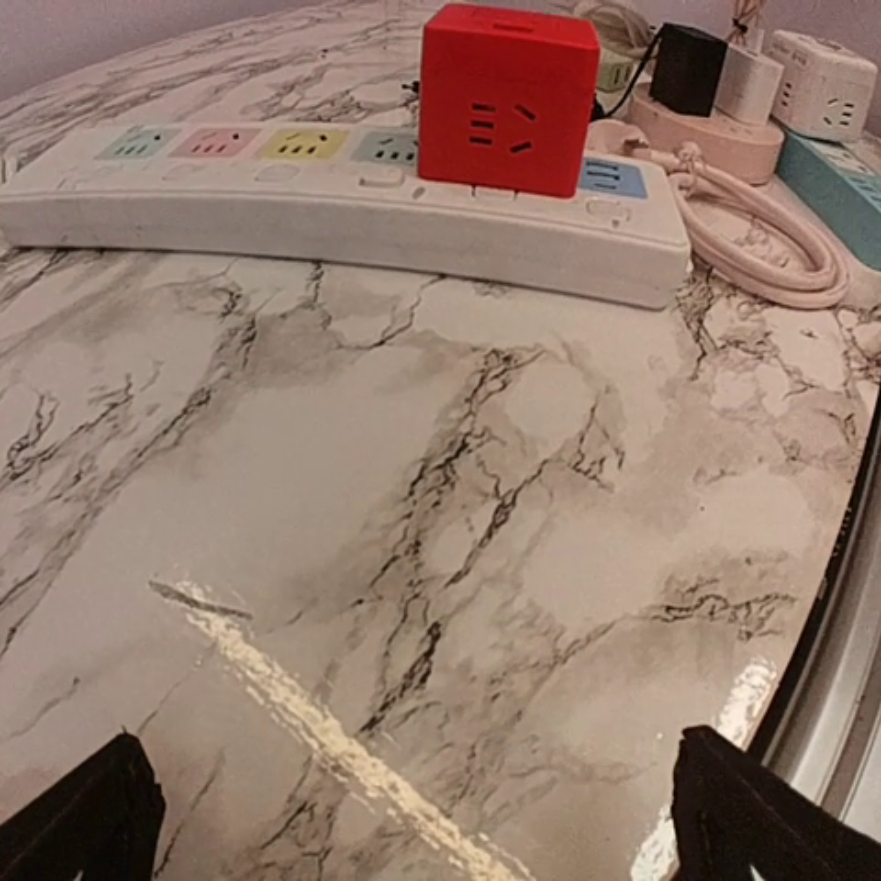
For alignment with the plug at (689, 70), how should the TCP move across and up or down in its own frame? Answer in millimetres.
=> To line the gripper up with the plug at (689, 70) in its own frame, it should move 152 millimetres right and 164 millimetres up.
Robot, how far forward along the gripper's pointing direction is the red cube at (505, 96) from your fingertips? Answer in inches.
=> Around 6 inches forward.
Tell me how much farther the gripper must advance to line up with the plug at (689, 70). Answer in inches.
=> 11 inches.
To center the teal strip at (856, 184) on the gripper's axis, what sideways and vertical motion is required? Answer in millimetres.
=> To line the gripper up with the teal strip at (856, 184) in its own frame, it should move 242 millimetres right and 114 millimetres up.
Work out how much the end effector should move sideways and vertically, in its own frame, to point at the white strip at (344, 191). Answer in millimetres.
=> In the gripper frame, pointing the fingers straight at the white strip at (344, 191) calls for a shift of 24 millimetres left and 85 millimetres up.
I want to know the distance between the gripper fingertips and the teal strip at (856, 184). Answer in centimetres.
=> Distance is 35 centimetres.
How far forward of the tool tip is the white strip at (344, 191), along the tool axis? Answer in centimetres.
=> About 16 centimetres.
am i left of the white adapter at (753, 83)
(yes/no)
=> yes
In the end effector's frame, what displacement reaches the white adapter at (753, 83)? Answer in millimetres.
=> Move the gripper 197 millimetres right, 166 millimetres up and 278 millimetres forward.
